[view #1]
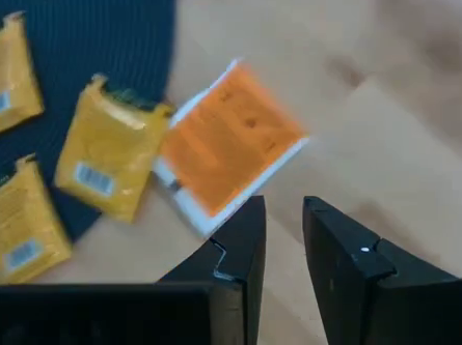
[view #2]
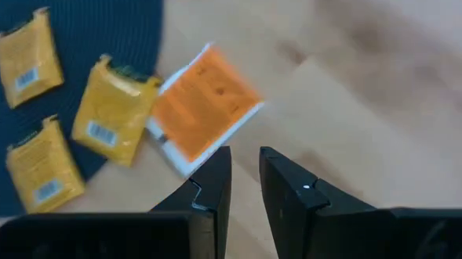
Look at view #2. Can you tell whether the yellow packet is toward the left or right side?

left

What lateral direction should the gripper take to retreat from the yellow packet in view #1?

right

